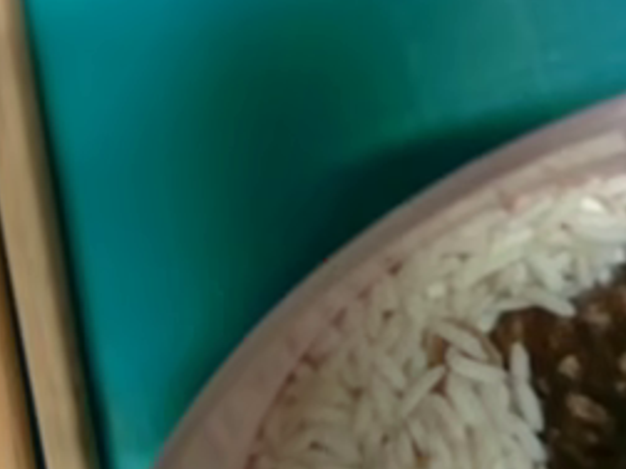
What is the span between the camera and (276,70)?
0.11 m

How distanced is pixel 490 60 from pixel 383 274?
3.1 centimetres

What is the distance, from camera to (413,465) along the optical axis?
9.9cm

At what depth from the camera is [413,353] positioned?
98 millimetres

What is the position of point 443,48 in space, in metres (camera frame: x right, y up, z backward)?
(0.015, 0.023, -0.107)

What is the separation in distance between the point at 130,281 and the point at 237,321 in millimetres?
16

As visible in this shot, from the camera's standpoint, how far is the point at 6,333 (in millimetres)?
107

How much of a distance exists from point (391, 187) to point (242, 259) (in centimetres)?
2.2

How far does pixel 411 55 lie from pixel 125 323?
52mm

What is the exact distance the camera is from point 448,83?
10.8cm

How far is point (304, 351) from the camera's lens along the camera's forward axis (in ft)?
0.32

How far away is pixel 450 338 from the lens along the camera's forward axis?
0.10 m

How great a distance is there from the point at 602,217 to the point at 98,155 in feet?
0.20

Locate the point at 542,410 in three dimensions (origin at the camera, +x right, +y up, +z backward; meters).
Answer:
(0.026, -0.021, -0.099)

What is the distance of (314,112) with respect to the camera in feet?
0.35

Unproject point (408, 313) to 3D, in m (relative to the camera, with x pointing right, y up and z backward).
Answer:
(0.011, -0.009, -0.097)

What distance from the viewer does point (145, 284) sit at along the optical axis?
0.365ft
